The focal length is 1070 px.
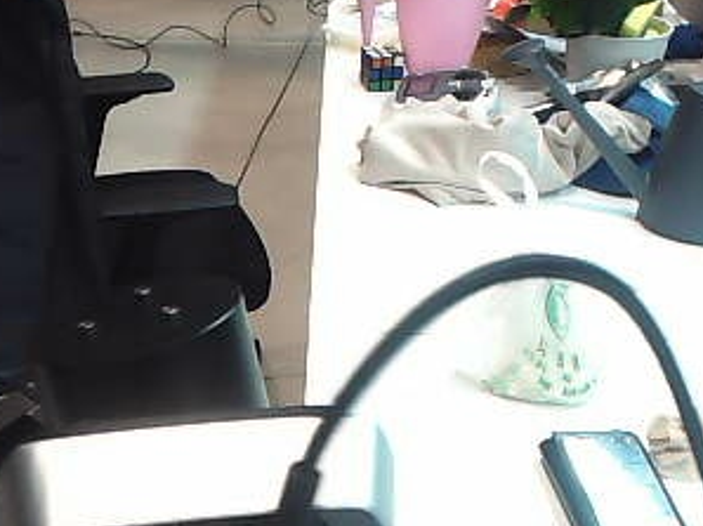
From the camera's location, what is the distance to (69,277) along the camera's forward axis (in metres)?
1.620

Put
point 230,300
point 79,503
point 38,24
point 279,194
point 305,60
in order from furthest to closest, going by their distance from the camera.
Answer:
point 305,60
point 279,194
point 38,24
point 230,300
point 79,503

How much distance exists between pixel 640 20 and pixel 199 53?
2.971 metres

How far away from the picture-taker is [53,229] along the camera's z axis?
5.164 feet

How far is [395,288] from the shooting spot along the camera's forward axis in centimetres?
115.8

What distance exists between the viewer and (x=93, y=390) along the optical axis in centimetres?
28.2

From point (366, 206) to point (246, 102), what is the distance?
2591mm

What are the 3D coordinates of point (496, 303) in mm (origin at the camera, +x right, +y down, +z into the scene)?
(134, 37, 990)

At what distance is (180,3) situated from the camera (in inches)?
189.52

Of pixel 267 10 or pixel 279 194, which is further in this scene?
pixel 267 10

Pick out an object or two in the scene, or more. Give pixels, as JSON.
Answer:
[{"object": "black cable", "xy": [531, 270]}]

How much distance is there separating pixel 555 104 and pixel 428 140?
227 mm

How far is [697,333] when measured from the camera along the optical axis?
1099 millimetres

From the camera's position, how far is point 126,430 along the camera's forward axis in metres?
0.207

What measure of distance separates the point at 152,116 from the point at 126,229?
2112 mm

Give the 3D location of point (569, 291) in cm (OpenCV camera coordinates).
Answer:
(19.6, 2.5, 96.3)

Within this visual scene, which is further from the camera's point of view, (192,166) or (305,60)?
(305,60)

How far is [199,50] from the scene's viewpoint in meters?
4.353
